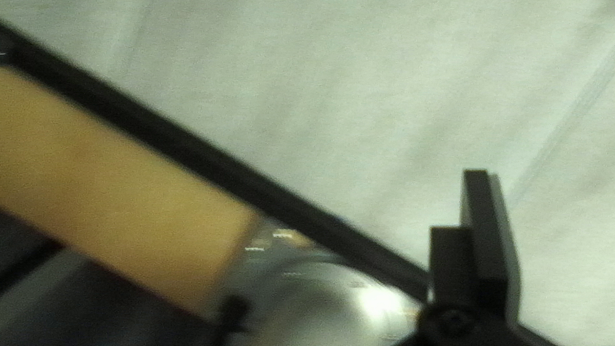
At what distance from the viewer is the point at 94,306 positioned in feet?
2.21

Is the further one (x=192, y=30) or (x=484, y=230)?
(x=192, y=30)

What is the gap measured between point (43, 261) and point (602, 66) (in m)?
0.52

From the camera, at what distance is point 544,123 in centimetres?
36.9

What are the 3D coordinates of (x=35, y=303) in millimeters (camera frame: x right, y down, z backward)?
(-236, 116, -627)

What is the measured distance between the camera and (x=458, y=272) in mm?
119

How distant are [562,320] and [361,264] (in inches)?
5.38

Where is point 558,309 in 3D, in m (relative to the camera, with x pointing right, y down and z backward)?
(0.162, 0.088, -0.408)

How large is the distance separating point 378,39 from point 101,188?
0.23m

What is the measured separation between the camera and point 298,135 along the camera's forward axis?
0.42 m

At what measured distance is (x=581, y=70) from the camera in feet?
1.16

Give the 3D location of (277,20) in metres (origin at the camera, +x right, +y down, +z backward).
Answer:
(-0.016, -0.088, -0.399)

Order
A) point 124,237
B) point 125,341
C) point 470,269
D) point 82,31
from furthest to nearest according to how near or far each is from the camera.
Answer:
point 125,341 → point 124,237 → point 82,31 → point 470,269

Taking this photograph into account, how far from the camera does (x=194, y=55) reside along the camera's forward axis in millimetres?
424

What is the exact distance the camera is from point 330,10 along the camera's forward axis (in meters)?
0.39

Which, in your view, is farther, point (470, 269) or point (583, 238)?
point (583, 238)

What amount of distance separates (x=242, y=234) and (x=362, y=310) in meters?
0.10

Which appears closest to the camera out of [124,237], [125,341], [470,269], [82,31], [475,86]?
[470,269]

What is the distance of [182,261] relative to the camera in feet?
1.60

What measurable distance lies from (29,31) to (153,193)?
0.411 ft

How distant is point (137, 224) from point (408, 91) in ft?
0.73

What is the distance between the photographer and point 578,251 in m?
0.39

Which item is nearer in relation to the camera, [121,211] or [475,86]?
[475,86]
